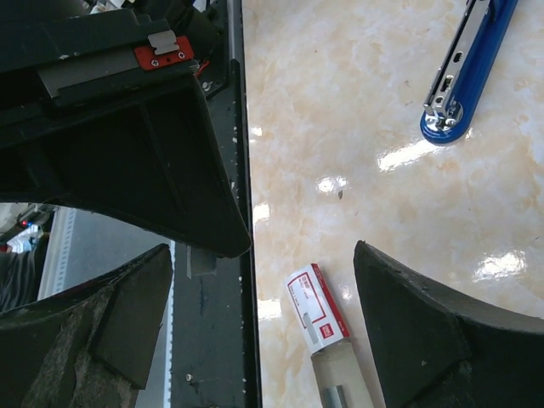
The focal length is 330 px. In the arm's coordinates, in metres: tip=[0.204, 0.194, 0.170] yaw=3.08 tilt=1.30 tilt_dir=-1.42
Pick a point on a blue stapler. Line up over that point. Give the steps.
Blue stapler: at (452, 99)
Going straight down, the gripper lands at: (384, 287)
Offset right in the picture: about 0.077 m
Offset up in the picture: about 0.135 m
Picture right, in the arm's axes = (cos(yaw), sin(yaw)) = (cos(3.08), sin(3.08)) = (-0.998, 0.062)
Picture up, in the arm's axes = (-sin(yaw), cos(yaw)) = (-0.062, -0.998)
Move = offset right * picture right + offset up * picture up = 0.077 * (-0.998, 0.062) + 0.135 * (-0.062, -0.998) = (-0.085, -0.130) m
Goal = tip + move = (0.204, 0.194) + (-0.085, -0.130) = (0.119, 0.064) m
Distance to move = sqrt((-0.085)^2 + (-0.130)^2) = 0.155 m
Lined up to begin with (within 0.02 m)? 0.155 >= 0.02, so no
